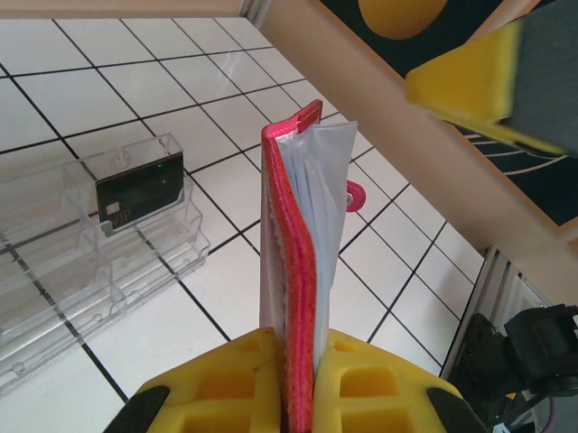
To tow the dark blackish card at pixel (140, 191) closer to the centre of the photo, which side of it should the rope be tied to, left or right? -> right
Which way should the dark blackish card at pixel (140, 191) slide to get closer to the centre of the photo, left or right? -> right
